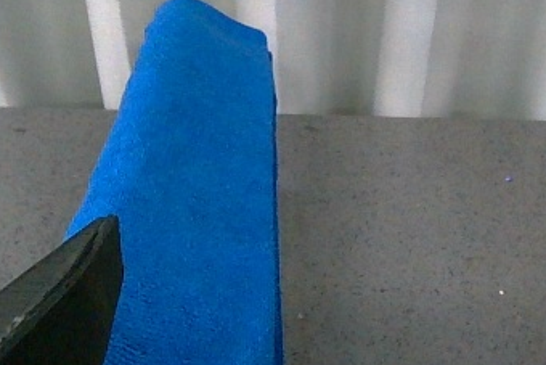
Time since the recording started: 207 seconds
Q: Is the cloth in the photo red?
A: No, it's blue.
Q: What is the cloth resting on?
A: A speckled grey-brown surface.
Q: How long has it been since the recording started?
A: It has been 207 seconds since the recording started.
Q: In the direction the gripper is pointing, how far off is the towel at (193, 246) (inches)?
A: 5.8 inches.
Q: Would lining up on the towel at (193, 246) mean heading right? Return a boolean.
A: False
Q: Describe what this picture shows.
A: A folded blue cloth lies on a speckled grey-brown surface, with pale vertical folds or panels behind it and a dark gripper part at the lower left.
